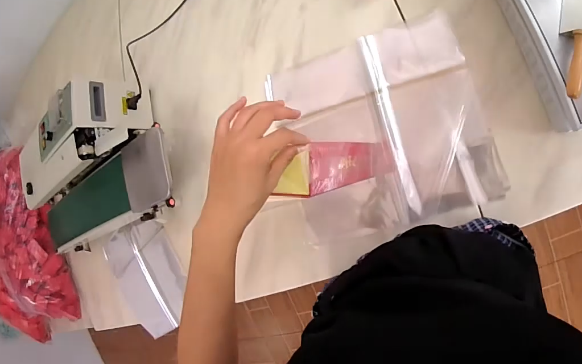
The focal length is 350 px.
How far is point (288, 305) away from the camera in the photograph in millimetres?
1602

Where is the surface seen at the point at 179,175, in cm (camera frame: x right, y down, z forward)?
(-28.6, -1.7, 85.8)

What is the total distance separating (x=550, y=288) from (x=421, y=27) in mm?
1177

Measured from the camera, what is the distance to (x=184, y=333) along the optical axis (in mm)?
359

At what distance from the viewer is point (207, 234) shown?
34.1 cm

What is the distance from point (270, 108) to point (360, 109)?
1.028 feet

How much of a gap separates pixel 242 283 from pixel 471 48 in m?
0.69

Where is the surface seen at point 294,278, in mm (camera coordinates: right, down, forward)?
(1, 204, 729)

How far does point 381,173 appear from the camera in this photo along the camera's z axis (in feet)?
2.03

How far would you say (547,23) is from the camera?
1.163 ft

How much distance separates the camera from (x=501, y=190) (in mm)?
529

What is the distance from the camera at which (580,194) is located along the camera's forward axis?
1.519 ft

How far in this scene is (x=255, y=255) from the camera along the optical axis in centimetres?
75.7

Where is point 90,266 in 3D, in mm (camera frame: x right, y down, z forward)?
(-713, 276, 1044)

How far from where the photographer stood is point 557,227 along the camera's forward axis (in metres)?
1.02
